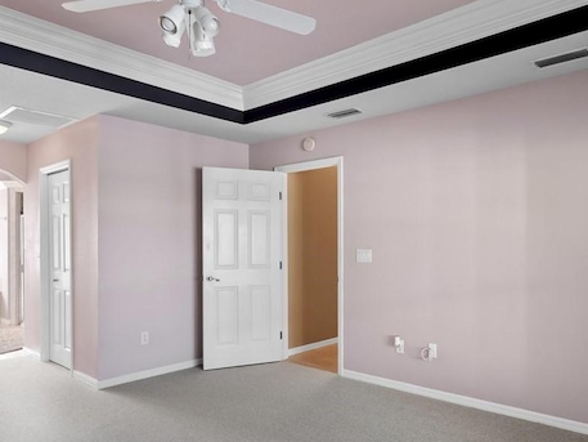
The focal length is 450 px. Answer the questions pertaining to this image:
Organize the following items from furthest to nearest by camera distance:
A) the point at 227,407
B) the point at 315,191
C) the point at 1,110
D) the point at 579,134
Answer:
1. the point at 315,191
2. the point at 1,110
3. the point at 227,407
4. the point at 579,134

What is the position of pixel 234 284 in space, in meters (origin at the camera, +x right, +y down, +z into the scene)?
(-0.60, 0.66, 4.69)

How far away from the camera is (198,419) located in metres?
3.25

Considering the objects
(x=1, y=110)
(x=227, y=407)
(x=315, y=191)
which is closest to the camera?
(x=227, y=407)

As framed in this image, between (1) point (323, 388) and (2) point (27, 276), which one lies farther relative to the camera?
(2) point (27, 276)

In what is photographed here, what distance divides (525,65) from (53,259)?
4.82 metres

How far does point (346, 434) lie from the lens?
2.93 meters

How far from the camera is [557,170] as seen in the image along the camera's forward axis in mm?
3022

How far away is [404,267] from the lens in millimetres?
3851

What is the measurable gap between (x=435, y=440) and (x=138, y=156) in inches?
138

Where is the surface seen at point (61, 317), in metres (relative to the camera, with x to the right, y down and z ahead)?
(-2.40, 1.01, 4.80)

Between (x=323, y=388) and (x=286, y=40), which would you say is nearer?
(x=286, y=40)

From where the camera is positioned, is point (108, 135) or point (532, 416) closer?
point (532, 416)

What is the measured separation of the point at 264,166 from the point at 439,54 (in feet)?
8.46

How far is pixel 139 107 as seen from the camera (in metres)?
3.93

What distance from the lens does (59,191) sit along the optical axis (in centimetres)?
493

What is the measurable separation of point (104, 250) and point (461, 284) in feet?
10.1

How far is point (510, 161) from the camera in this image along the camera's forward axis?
128 inches

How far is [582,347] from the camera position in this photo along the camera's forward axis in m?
2.85

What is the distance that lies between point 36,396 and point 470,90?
4.26m

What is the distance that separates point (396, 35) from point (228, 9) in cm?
143

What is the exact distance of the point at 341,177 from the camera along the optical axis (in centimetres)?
433

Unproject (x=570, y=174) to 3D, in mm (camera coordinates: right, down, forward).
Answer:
(1880, -314, 2964)
